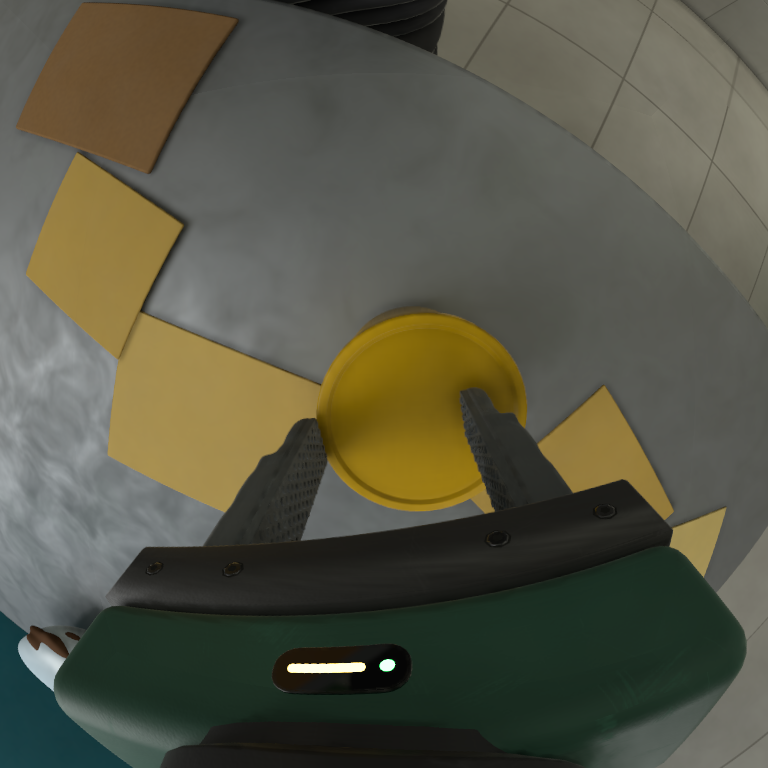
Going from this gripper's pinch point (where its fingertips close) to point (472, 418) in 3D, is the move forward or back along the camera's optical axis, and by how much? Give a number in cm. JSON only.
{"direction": "back", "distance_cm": 3.7}

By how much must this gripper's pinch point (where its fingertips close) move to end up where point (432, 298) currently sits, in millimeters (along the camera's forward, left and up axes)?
(75, -29, 78)

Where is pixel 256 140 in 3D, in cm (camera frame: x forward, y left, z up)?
(22.7, 8.7, 16.7)

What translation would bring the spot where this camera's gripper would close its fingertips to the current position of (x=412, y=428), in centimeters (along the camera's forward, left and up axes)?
(0.7, -1.0, -0.1)

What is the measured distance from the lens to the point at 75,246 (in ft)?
0.782

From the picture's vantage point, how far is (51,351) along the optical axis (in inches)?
10.51

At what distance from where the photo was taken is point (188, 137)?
0.223 meters

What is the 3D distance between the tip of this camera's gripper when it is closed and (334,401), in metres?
0.030

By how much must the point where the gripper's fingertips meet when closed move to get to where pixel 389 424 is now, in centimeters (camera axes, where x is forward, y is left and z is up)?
(0.6, 0.1, 0.1)

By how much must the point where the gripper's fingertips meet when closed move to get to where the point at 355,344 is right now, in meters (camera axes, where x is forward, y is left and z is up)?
(-0.007, 0.016, 0.038)

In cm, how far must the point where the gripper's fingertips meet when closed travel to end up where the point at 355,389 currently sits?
2.5

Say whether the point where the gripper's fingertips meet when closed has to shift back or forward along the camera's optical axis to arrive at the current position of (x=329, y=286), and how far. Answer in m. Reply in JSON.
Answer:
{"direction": "forward", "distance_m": 0.073}

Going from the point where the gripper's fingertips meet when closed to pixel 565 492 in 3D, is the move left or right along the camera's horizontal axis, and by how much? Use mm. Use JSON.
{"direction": "right", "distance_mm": 41}

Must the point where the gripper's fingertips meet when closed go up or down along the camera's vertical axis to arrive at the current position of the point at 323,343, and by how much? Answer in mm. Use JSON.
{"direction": "up", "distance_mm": 48}

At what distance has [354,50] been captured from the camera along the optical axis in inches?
8.16

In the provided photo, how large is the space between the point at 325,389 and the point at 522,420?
0.098m

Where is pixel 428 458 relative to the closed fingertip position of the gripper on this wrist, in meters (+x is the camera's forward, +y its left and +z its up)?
(0.011, -0.019, -0.017)

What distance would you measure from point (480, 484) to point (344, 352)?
0.321 feet

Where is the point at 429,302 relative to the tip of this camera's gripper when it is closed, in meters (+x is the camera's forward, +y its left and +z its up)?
(0.076, -0.027, 0.075)

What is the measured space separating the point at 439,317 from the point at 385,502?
9.9 centimetres
